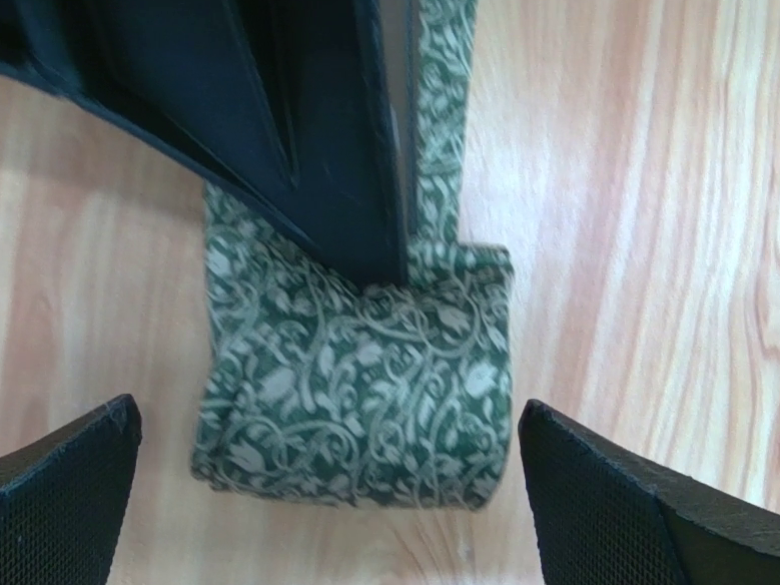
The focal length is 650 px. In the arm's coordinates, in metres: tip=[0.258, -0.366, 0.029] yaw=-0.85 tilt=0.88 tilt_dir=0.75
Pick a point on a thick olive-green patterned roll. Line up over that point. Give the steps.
Thick olive-green patterned roll: pixel (355, 403)
Going straight down, the gripper lands at: (328, 418)
Error right in the picture ≈ 0.006 m
Error up in the picture ≈ 0.004 m
Picture right, in the arm's axes = (cos(yaw), sin(yaw)) = (cos(-0.85), sin(-0.85)) = (0.660, -0.751)
Picture up, in the arm's axes = (-sin(yaw), cos(yaw)) = (0.751, 0.660)
Move = error right × picture right + error up × picture up = 0.006 × (0.660, -0.751) + 0.004 × (0.751, 0.660) = (0.007, -0.002) m
Target = tip + move = (0.258, -0.366) + (0.007, -0.002) = (0.265, -0.368) m
Distance to move = √(0.007² + (-0.002)²) = 0.007 m
Lined up to begin with (within 0.02 m)? 0.007 < 0.02, so yes
